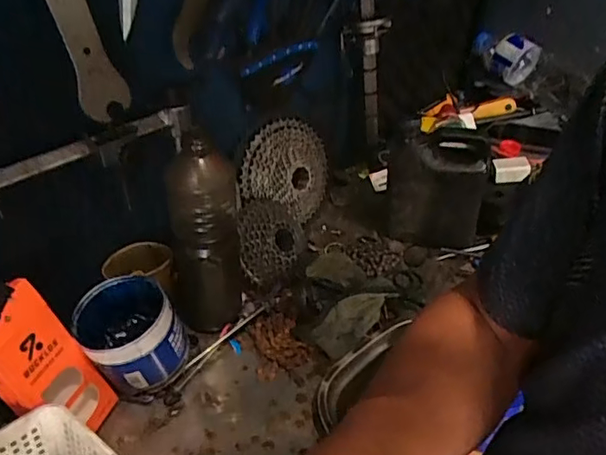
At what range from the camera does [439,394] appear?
0.998 feet

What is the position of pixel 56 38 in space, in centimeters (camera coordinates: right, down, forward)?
(-22.7, -17.3, 47.7)

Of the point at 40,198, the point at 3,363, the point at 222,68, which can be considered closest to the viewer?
the point at 3,363

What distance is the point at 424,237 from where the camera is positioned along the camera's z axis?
76.4cm

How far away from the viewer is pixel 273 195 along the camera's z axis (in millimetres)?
747

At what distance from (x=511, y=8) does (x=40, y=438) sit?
0.972 metres

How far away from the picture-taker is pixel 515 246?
0.333 meters

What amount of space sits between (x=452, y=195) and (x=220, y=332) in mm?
364

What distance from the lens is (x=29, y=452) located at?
49.0cm

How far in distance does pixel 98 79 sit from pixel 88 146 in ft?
0.235

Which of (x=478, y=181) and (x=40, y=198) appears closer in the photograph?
(x=40, y=198)

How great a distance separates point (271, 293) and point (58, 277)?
0.273 meters

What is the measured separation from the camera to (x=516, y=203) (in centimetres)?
78.0

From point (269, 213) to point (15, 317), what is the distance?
13.51 inches

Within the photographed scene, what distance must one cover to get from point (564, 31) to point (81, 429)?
949 mm

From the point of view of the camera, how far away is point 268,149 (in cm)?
74.0

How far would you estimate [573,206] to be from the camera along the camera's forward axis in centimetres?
28.6

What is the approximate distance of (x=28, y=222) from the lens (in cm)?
53.3

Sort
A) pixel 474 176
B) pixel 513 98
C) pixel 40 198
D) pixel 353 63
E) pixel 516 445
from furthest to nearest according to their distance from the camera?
pixel 513 98 > pixel 353 63 > pixel 474 176 > pixel 40 198 > pixel 516 445

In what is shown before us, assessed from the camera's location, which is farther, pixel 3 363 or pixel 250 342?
pixel 250 342

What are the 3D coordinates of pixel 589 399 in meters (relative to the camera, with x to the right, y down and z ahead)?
(0.133, 0.080, 0.245)

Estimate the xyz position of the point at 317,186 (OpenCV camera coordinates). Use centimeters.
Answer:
(2.2, -6.2, 80.4)

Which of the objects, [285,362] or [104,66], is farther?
[285,362]
